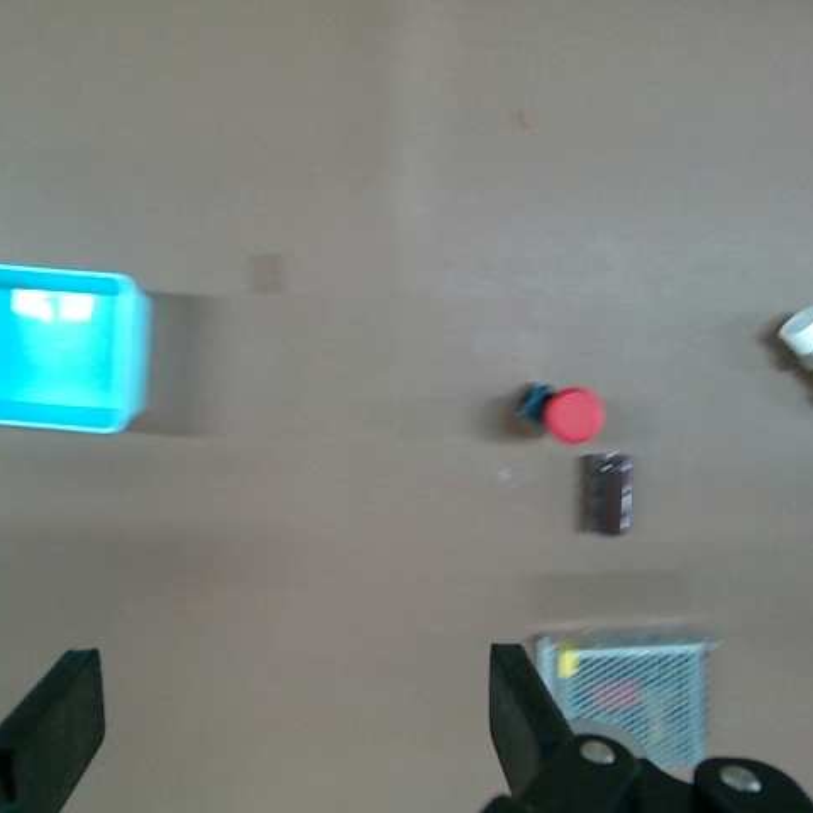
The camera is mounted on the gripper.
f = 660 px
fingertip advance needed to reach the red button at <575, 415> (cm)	27.9
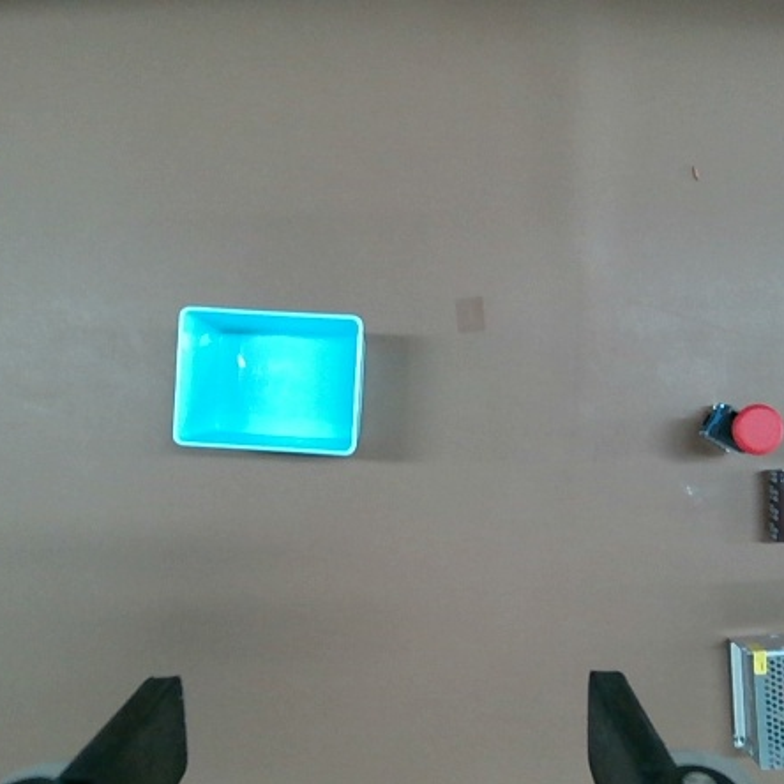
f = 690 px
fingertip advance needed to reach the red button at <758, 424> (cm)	35.3
